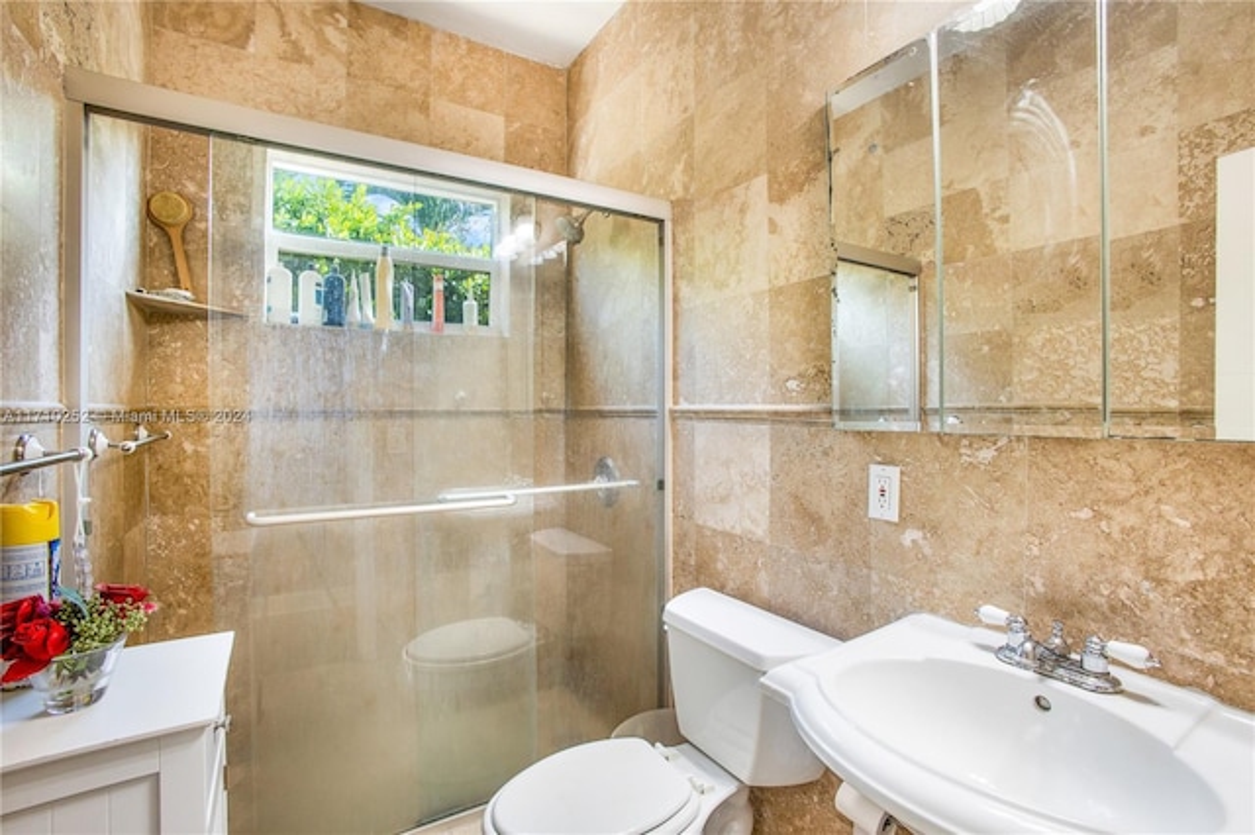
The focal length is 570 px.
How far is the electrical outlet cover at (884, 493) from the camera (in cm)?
123.9
